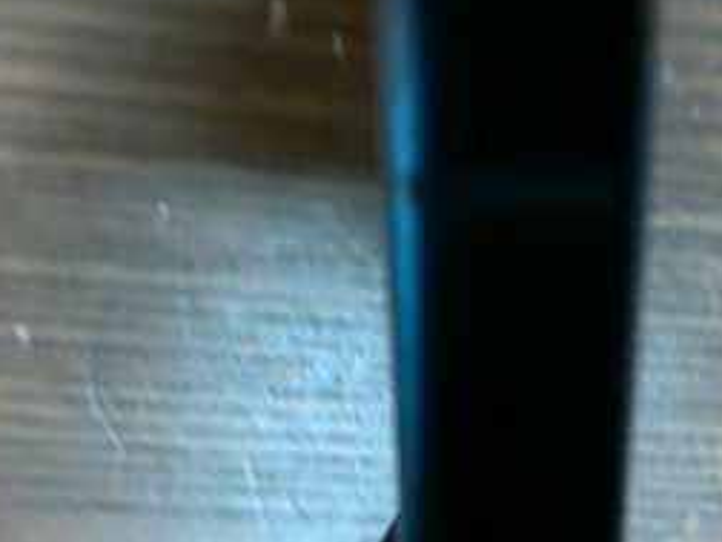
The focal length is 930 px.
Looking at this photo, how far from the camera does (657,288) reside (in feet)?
0.36

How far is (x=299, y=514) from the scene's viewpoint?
0.430 ft

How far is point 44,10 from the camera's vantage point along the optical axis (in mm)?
102

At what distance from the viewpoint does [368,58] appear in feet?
0.33

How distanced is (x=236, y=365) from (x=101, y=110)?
35mm

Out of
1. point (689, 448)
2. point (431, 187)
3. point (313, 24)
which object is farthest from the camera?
point (689, 448)

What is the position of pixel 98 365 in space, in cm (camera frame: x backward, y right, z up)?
(-12.2, -3.1, -1.1)

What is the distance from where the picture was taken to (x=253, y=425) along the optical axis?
0.409 feet

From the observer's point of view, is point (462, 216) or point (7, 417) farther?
point (7, 417)

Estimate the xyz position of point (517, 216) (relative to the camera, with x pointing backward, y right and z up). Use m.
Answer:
(-0.047, 0.008, 0.003)

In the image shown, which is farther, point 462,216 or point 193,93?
point 193,93

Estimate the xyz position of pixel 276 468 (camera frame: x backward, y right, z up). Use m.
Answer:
(-0.128, -0.010, -0.026)

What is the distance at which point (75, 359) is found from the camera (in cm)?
12.2

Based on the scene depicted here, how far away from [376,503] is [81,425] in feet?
0.13

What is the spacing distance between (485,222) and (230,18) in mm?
62

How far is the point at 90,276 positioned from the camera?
4.58 inches

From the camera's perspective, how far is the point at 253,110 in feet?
0.34

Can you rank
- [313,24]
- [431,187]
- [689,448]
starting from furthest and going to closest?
[689,448]
[313,24]
[431,187]

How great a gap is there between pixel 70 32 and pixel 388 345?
50 mm

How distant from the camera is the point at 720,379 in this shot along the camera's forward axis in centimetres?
11.6

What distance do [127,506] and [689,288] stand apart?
0.260 ft

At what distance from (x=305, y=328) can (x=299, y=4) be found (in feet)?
0.13

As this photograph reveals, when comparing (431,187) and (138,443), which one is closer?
(431,187)
